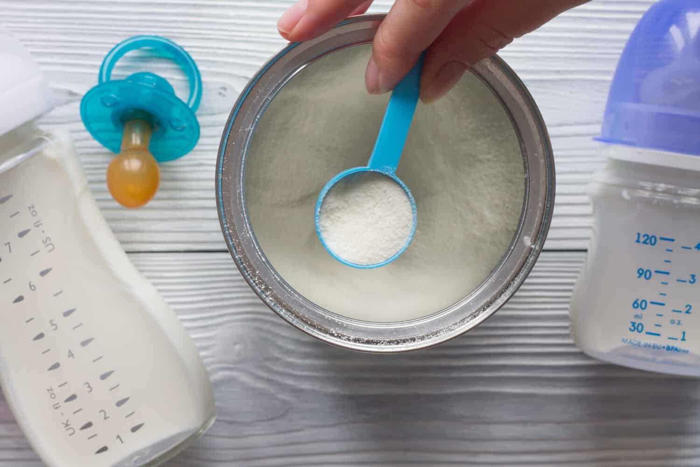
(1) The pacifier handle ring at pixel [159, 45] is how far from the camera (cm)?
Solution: 30.4cm
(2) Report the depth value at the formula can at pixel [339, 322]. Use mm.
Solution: 264mm
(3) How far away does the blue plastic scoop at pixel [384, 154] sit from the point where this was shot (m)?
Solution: 0.256m
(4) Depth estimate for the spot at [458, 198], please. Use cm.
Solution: 27.5cm
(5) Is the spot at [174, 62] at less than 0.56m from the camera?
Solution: yes
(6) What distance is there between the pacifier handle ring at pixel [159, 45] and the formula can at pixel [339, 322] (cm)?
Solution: 14.3cm
